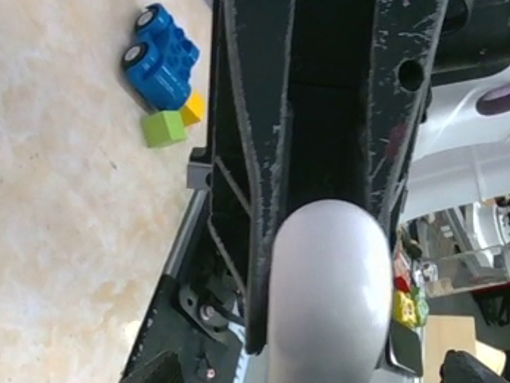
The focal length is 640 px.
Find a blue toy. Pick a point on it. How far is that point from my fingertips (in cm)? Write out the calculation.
Where the fingertips would meet: pixel (313, 369), depth ≈ 14.9 cm
Blue toy: pixel (162, 56), depth ≈ 53.6 cm
Forward = object depth - fingertip depth = 53.6 - 14.9 = 38.7 cm
Right of the fingertips ≈ -12.8 cm
Down from the fingertips ≈ -21.3 cm
Straight-line distance = sqrt(forward^2 + right^2 + down^2) = sqrt(38.7^2 + (-12.8)^2 + (-21.3)^2) = 46.0 cm
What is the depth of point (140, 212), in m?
0.522
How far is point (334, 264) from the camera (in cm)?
14.0
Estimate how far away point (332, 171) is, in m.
0.173
